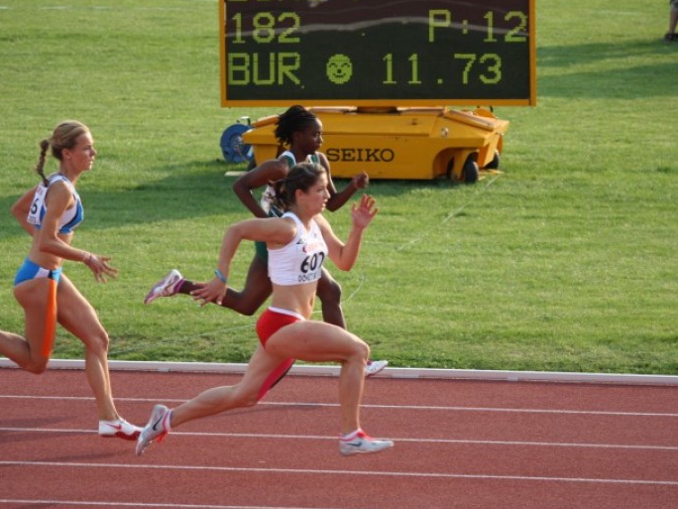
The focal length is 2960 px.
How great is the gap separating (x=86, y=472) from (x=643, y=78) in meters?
38.5

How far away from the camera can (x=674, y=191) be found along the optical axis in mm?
38056

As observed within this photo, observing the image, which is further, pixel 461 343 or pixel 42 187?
pixel 461 343

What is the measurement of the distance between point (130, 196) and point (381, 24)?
550 cm

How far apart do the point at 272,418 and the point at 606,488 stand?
3.58 metres

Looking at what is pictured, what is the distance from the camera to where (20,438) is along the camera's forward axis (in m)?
19.0

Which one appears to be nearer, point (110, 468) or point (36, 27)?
point (110, 468)

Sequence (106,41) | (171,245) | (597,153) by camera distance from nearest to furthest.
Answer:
1. (171,245)
2. (597,153)
3. (106,41)

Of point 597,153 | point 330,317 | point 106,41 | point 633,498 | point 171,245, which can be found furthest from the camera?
point 106,41

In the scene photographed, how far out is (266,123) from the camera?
3637 cm

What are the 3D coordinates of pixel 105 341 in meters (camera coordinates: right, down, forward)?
(-1.45, 0.54, 18.38)

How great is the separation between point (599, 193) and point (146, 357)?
15.3 metres

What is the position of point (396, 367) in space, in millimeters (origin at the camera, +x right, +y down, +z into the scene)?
(445, 867, 22691)

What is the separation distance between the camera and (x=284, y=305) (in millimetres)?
16952

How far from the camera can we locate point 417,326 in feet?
83.5

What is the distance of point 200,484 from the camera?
1706cm

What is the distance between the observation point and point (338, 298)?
20.8 m

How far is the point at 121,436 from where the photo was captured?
1829cm

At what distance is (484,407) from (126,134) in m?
26.5

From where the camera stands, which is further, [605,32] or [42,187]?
[605,32]

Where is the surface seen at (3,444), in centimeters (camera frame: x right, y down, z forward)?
(-212, 120, 1871)

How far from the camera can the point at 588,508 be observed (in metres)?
16.3

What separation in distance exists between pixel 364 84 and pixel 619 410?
1436 cm
